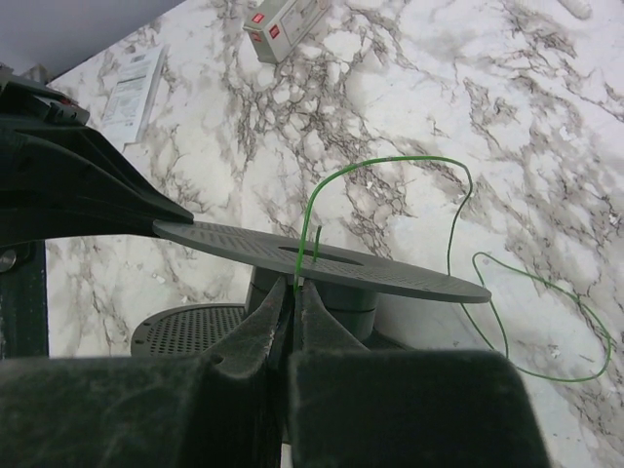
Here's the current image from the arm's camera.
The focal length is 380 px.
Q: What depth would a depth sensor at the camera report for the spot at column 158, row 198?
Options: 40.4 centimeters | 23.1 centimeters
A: 23.1 centimeters
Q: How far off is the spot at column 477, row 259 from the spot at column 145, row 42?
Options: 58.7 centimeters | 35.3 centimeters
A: 58.7 centimeters
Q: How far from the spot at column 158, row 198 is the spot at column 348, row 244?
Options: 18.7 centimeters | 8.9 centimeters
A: 18.7 centimeters
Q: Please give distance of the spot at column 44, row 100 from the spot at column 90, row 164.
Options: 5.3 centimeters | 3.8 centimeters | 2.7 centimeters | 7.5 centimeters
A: 3.8 centimeters
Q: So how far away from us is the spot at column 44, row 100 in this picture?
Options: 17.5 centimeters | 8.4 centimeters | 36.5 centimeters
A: 17.5 centimeters
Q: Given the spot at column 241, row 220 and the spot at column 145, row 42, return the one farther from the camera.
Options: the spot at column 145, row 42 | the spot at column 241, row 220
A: the spot at column 145, row 42
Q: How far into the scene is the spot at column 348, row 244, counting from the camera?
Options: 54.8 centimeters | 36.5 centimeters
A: 36.5 centimeters
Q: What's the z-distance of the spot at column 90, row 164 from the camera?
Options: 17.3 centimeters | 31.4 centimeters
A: 17.3 centimeters
